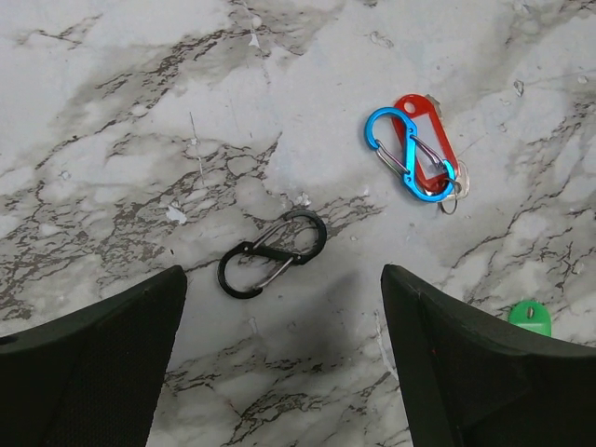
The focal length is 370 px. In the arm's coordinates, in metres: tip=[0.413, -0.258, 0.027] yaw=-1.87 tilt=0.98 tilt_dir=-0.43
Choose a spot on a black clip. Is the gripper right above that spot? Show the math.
Black clip: at (272, 252)
Where the gripper would land: (279, 273)
Offset right in the picture ≈ -0.004 m
Offset up in the picture ≈ 0.008 m
Picture right, in the arm's axes = (cos(yaw), sin(yaw)) = (cos(-1.87), sin(-1.87)) = (-0.295, -0.956)
Picture up, in the arm's axes = (-sin(yaw), cos(yaw)) = (0.956, -0.295)
Move = offset right × picture right + offset up × picture up = -0.004 × (-0.295, -0.956) + 0.008 × (0.956, -0.295) = (0.009, 0.001) m
New position = tip + move = (0.413, -0.258) + (0.009, 0.001) = (0.422, -0.257) m
Distance to move = √(0.009² + 0.001²) = 0.009 m
Lined up (within 0.02 m)? 0.009 < 0.02, so yes
